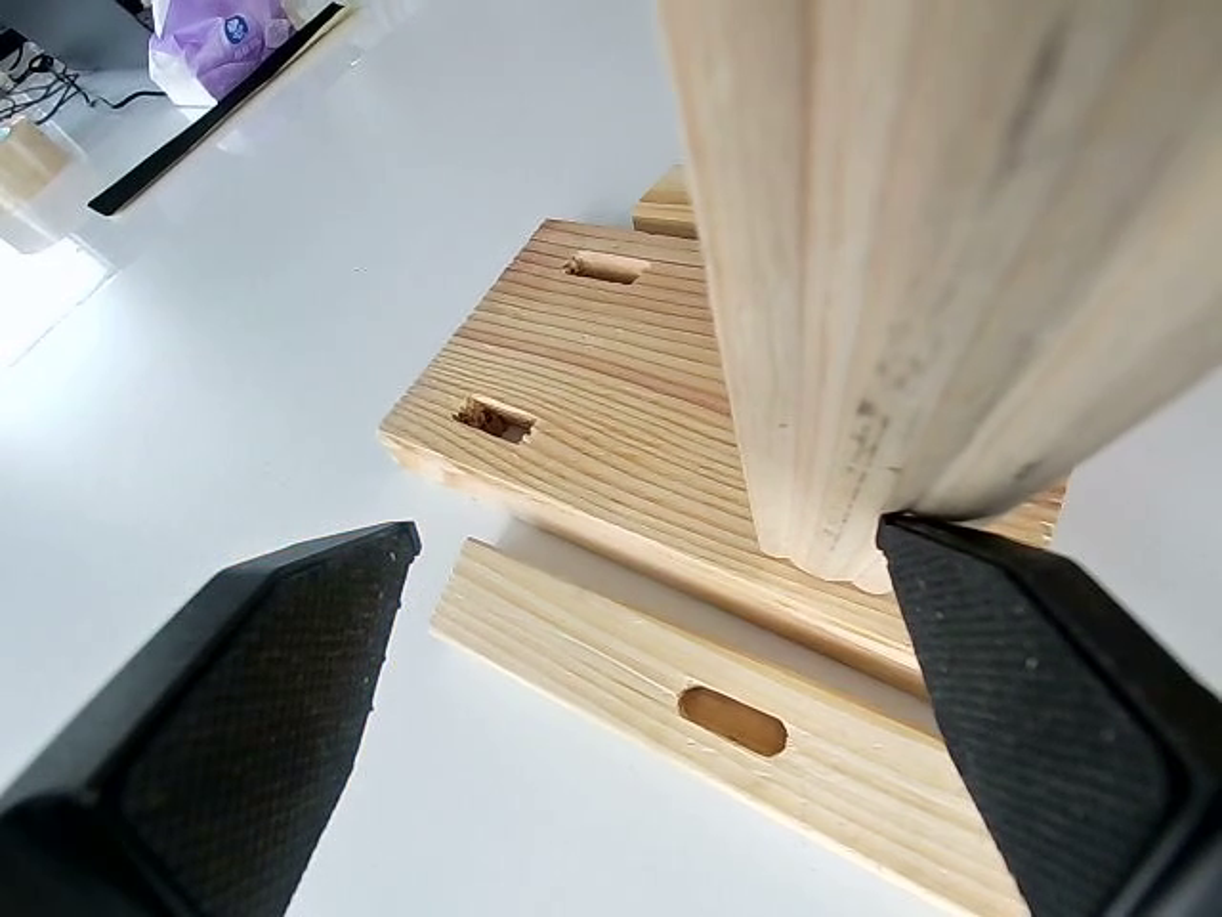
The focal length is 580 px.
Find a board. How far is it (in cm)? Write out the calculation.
Position in the image: (850, 774)
Edges: (717, 784), (775, 668)
Size in the image = √((775 − 717)² + (784 − 668)²) = 130 px
Real size ≈ 3.1 cm
Depth = focal length × real size / size in the image = 580 × 3.1 / 130 = 13.8 cm
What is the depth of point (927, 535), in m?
0.084
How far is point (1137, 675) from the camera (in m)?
0.052
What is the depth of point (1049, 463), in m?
0.081
